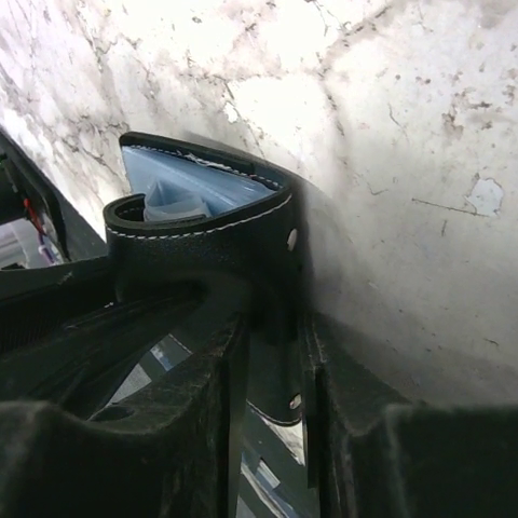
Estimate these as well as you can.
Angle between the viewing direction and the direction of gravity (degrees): 62
